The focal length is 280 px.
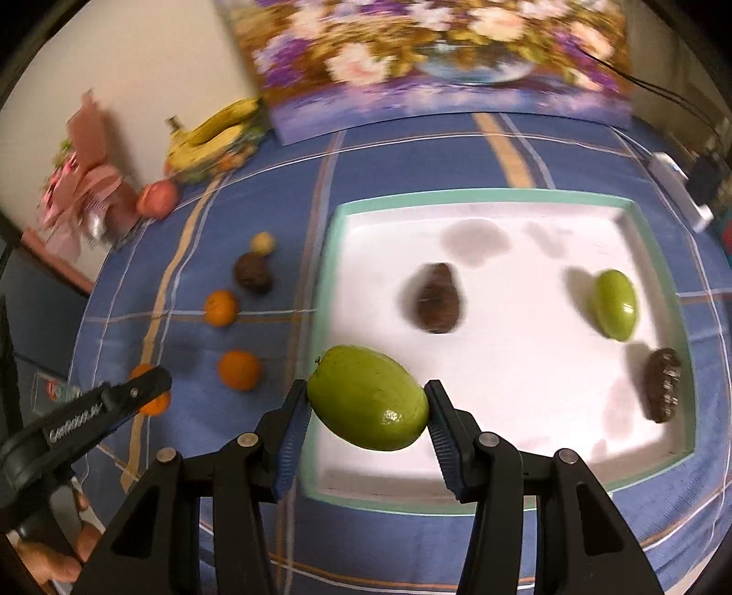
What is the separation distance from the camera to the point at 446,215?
0.745 ft

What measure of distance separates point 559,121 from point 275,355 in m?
0.47

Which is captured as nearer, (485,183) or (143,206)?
(485,183)

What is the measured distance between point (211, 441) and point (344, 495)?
0.13 metres

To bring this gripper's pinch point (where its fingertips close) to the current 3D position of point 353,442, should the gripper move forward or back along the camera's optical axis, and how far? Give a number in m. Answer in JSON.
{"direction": "back", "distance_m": 0.029}

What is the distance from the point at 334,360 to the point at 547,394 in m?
0.15

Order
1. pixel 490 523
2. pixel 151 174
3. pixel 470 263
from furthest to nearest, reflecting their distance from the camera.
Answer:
pixel 151 174
pixel 470 263
pixel 490 523

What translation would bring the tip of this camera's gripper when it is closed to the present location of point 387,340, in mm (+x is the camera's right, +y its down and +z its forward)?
(15, -18, 72)

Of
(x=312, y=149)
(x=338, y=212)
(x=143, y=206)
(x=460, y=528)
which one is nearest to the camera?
(x=460, y=528)

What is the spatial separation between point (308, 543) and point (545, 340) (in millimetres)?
226

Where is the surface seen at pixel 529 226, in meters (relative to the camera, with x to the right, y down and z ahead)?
(0.143, -0.077, 0.206)

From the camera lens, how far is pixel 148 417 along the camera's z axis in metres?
0.24

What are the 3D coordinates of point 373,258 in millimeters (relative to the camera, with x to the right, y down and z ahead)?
(8, -47, 233)

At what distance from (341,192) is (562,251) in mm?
225

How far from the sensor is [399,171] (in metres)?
0.27

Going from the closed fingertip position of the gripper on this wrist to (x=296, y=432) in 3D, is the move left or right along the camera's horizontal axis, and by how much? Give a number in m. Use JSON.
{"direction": "left", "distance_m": 0.025}

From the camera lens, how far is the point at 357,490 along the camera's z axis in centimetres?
16.3

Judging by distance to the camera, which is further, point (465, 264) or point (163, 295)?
point (163, 295)

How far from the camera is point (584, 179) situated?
8.05 inches

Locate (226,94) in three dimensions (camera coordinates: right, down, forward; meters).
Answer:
(-0.245, -0.392, 0.338)

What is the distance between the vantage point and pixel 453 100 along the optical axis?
0.29 m

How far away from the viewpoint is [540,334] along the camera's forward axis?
0.559ft

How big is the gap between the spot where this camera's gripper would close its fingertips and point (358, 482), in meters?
0.09

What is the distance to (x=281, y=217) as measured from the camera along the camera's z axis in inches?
11.43

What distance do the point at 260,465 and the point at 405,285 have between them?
0.17 meters

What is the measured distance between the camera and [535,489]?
6.0cm

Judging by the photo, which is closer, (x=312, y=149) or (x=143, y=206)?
(x=312, y=149)
